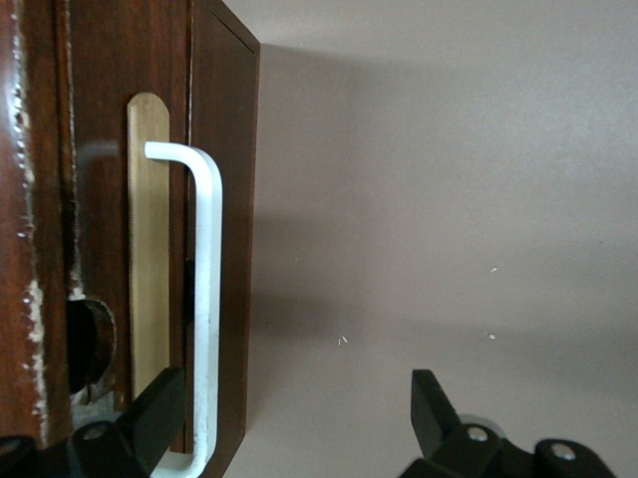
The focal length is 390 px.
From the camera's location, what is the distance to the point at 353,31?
291mm

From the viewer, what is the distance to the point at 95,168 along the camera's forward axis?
0.140 meters

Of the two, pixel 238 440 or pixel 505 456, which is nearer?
pixel 505 456

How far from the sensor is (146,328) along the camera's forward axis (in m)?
0.176

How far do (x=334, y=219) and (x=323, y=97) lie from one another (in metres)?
0.097

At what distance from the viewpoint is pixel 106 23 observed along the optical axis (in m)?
0.140

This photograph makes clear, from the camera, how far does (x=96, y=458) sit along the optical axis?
3.92 inches

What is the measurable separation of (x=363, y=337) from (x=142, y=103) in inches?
9.62

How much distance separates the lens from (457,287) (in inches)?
12.15

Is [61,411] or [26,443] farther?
[61,411]

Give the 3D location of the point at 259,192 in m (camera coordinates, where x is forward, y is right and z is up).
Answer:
(0.324, -0.052, 0.042)

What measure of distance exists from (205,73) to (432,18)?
17.4cm

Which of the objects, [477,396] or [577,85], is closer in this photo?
[577,85]

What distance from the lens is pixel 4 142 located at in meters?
0.114

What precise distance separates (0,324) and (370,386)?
27.4 cm

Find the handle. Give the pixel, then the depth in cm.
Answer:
(205, 280), 17.3 cm

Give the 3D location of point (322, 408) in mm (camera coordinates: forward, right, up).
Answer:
(345, 0, -148)

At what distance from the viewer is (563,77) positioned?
0.273 m
